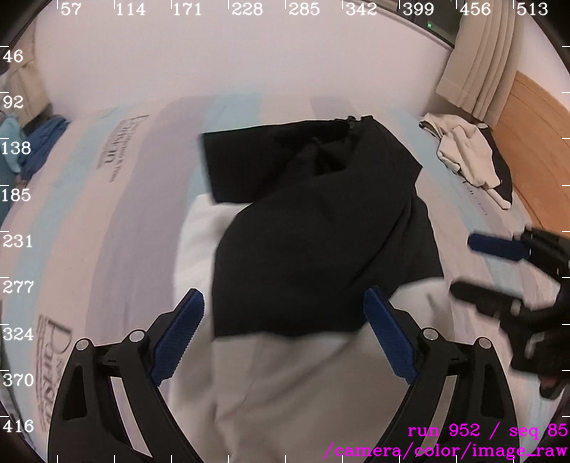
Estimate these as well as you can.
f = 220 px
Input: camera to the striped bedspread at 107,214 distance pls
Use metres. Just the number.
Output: 0.316
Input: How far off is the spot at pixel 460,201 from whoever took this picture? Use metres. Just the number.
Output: 0.456
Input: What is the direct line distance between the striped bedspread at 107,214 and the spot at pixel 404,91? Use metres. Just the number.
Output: 1.002
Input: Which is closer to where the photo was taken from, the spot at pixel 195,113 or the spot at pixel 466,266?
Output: spot at pixel 466,266
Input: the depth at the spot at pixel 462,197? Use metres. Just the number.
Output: 0.469
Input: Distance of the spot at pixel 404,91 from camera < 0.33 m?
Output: No
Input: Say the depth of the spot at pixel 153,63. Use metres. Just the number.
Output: 0.468
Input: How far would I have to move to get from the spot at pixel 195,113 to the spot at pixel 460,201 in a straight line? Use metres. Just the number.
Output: 0.775
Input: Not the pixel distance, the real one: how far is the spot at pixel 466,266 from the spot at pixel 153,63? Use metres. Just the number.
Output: 1.000
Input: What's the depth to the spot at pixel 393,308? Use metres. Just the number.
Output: 0.090
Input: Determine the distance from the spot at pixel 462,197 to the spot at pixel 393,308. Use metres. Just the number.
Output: 0.620
